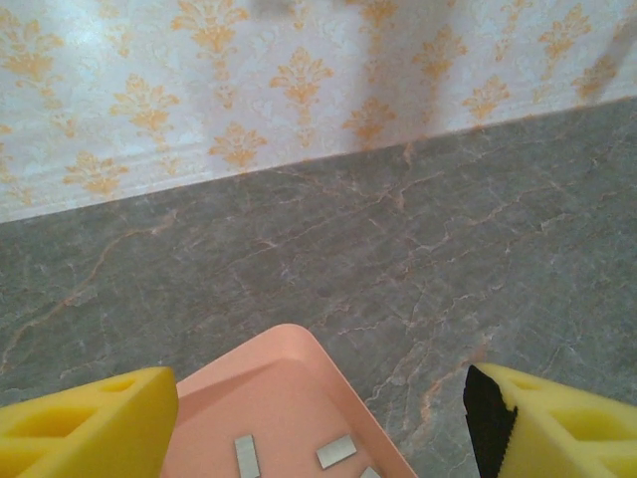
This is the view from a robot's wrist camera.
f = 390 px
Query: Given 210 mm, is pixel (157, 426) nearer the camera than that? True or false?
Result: True
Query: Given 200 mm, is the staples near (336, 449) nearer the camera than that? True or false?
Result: False
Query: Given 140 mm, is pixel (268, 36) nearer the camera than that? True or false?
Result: False
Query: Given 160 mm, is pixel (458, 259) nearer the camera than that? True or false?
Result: False
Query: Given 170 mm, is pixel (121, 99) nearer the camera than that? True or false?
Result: False
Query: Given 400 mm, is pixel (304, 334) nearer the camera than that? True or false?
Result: True
